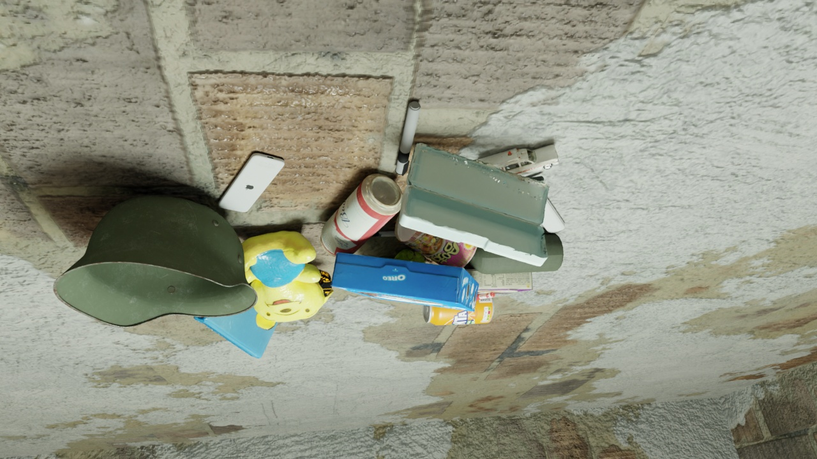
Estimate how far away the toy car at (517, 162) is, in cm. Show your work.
Edge pixels: (477, 160), (556, 151)
Physical size parallel to the image plane ≈ 11.1 cm
Size in pixels = √((556 - 477)² + (160 - 151)²) = 80 px
Focal length ≈ 590 px
Depth = focal length · physical size / size in pixels = 590 · 11.1 / 80 = 81.9 cm
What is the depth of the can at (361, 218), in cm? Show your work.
Edge pixels: (394, 181), (329, 252)
Physical size parallel to the image plane ≈ 14.6 cm
Size in pixels = √((394 - 329)² + (252 - 181)²) = 96 px
Depth = focal length · physical size / size in pixels = 590 · 14.6 / 96 = 89.7 cm
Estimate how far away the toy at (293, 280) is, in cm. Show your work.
Edge pixels: (277, 231), (297, 320)
Physical size parallel to the image plane ≈ 15.6 cm
Size in pixels = √((297 - 277)² + (320 - 231)²) = 91 px
Depth = focal length · physical size / size in pixels = 590 · 15.6 / 91 = 101.1 cm
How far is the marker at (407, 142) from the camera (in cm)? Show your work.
Edge pixels: (415, 99), (400, 175)
Physical size parallel to the image plane ≈ 10.2 cm
Size in pixels = √((415 - 400)² + (175 - 99)²) = 77 px
Depth = focal length · physical size / size in pixels = 590 · 10.2 / 77 = 78.2 cm
